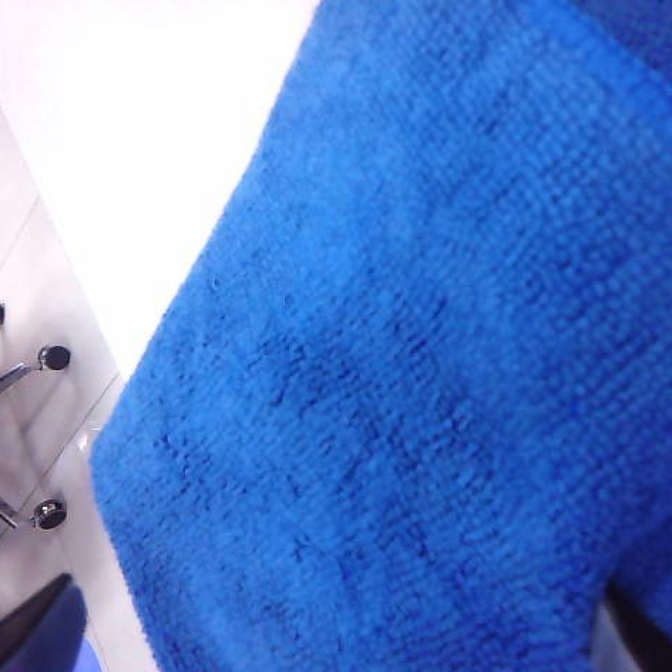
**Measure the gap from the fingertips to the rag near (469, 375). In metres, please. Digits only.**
0.038

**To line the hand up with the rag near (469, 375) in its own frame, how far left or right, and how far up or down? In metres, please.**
0.021 to the right, 0.020 up

